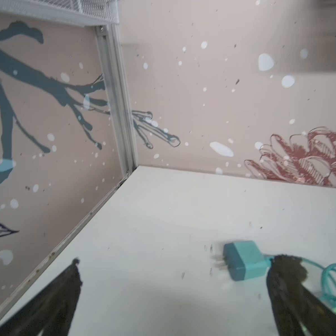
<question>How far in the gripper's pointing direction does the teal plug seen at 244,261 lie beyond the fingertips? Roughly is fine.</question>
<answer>Close to 0.11 meters.</answer>
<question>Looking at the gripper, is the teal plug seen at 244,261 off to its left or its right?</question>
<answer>I'm going with right.</answer>
